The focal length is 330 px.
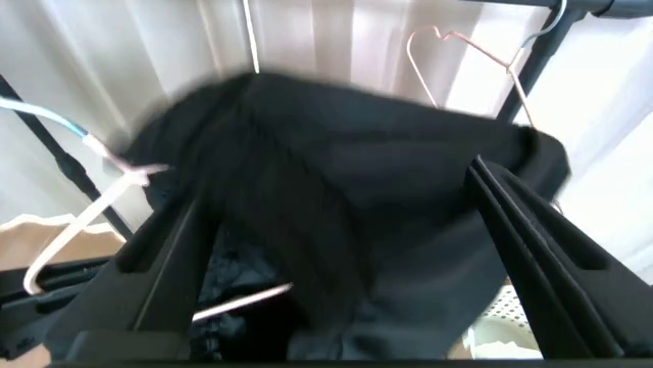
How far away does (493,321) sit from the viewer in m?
1.20

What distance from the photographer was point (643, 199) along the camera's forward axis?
0.83 m
